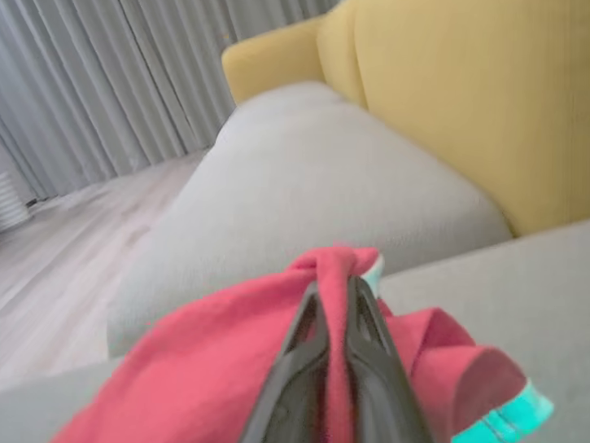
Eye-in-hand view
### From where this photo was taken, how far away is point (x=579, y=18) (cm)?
37 centimetres

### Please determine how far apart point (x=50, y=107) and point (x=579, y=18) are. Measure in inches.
154 inches

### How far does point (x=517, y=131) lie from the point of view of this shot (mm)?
467 millimetres

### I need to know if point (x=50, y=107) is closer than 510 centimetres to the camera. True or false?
True

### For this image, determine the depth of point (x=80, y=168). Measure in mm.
3693 millimetres

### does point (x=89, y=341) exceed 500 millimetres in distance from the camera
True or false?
True

